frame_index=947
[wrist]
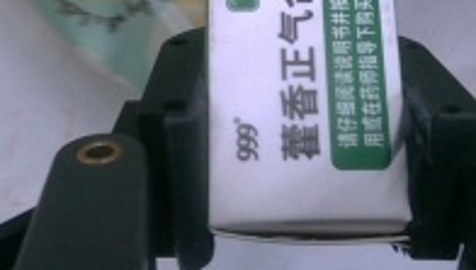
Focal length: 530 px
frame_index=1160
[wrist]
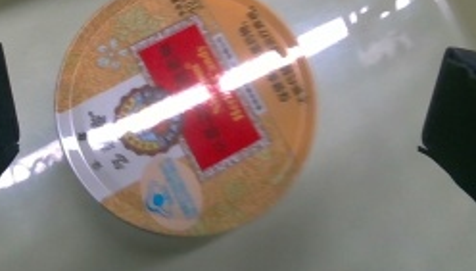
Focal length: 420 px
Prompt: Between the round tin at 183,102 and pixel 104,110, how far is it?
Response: 2.1 cm.

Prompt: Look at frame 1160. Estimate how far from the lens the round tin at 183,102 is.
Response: 10.9 cm.

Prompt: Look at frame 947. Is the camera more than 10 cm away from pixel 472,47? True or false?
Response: True.

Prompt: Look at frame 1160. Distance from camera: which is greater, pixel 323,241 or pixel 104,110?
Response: Pixel 323,241.

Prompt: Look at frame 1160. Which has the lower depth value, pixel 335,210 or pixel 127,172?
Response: Pixel 127,172.

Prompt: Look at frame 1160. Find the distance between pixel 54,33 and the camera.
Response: 12.8 cm.

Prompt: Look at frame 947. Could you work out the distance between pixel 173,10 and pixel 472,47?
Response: 17.7 cm.

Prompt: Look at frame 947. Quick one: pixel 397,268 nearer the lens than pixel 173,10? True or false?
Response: False.

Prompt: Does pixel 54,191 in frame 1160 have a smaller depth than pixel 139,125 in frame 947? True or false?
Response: False.

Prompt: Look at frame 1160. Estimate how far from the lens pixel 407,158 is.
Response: 14.2 cm.

